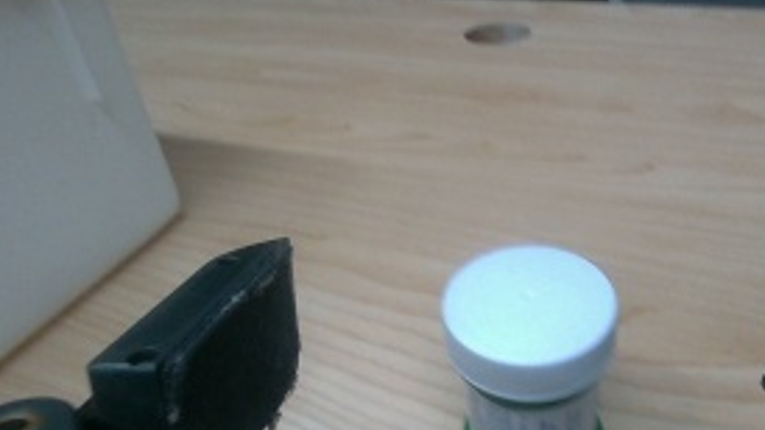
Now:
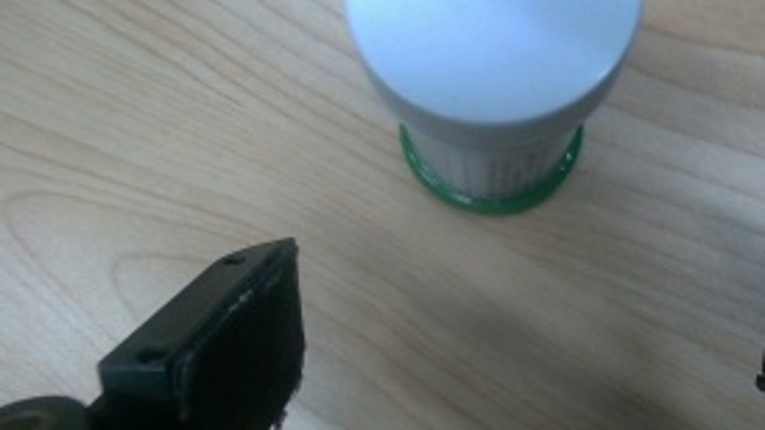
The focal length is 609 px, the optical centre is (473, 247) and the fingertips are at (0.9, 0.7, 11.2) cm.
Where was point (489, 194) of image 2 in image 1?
out of view
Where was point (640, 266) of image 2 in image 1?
out of view
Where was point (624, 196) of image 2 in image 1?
out of view
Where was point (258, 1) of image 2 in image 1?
[350, 374]
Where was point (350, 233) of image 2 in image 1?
out of view
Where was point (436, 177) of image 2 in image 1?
out of view
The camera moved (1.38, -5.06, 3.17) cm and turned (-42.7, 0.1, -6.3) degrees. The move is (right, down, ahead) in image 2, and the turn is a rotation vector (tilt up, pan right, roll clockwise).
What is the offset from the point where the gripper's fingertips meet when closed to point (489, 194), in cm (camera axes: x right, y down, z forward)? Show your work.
Match in image 1: out of view, so can't triangulate
Depth ≈ 12.2 cm
Right of the camera = (x - centre x) * depth / focal length = (489 - 473) * 12.2 / 609 = 0.3 cm
Down from the camera = (y - centre y) * depth / focal length = (194 - 247) * 12.2 / 609 = -1.1 cm
From the fingertips = (right, down, depth) - fingertips = (0.3, -1.1, 12.2) - (0.9, 0.7, 11.2) = (-0.6, -1.8, 1.0) cm
If I closed now, would that point be between the fingertips? maybe
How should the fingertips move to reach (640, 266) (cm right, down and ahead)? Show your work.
Match in image 1: out of view, so can't triangulate
Depth ≈ 12.9 cm
Right of the camera = (x - centre x) * depth / focal length = (640 - 473) * 12.9 / 609 = 3.5 cm
Down from the camera = (y - centre y) * depth / focal length = (266 - 247) * 12.9 / 609 = 0.4 cm
From the fingertips = (right, down, depth) - fingertips = (3.5, 0.4, 12.9) - (0.9, 0.7, 11.2) = (2.6, -0.3, 1.7) cm
If I closed now, would that point be between the fingertips? no
